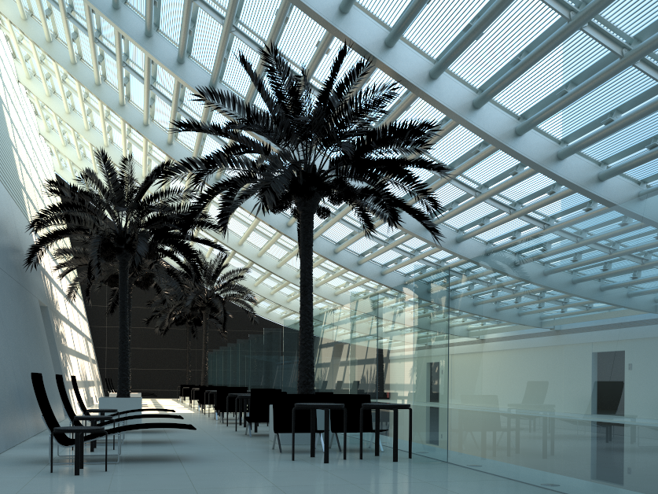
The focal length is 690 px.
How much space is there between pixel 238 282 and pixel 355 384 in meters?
24.9

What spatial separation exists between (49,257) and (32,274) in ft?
21.8

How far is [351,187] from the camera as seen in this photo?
12.7 meters

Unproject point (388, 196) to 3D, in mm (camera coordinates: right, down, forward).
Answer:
(964, -791, 11471)

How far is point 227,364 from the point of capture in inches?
1098

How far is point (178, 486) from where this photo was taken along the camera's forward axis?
21.5ft

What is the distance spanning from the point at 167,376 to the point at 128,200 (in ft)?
83.9

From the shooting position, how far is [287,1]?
44.1ft

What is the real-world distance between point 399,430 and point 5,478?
19.3 feet

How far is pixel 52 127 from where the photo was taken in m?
35.0

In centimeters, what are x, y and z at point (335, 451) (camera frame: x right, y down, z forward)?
(10, 313, 1025)

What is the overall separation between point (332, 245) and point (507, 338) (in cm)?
1729

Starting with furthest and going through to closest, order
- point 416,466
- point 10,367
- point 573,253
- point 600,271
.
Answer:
point 10,367
point 416,466
point 573,253
point 600,271

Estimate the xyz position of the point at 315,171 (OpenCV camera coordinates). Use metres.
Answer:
(-0.23, -1.22, 11.94)

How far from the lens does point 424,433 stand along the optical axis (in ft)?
29.1

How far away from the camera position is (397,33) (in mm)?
12518

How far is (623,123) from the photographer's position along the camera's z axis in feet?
38.9

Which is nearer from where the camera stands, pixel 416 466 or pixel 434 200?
pixel 416 466

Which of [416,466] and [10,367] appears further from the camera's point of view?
[10,367]

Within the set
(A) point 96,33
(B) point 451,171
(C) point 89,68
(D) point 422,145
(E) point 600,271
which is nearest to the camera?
(E) point 600,271

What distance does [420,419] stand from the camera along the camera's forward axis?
890 cm

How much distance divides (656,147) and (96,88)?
58.2 ft

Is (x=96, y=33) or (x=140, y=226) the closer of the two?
(x=140, y=226)
